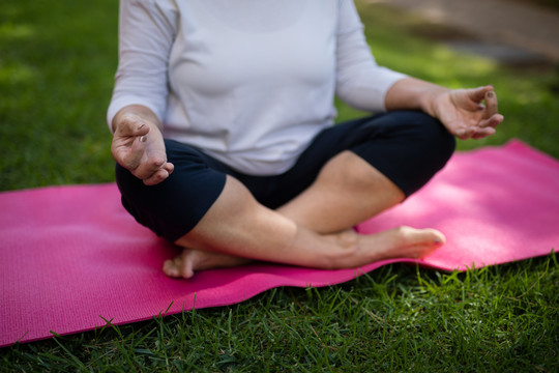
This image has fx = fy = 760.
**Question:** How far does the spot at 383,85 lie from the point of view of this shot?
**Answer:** 1.57 m

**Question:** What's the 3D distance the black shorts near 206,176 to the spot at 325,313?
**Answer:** 0.32 m

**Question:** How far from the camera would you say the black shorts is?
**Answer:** 1.36 m

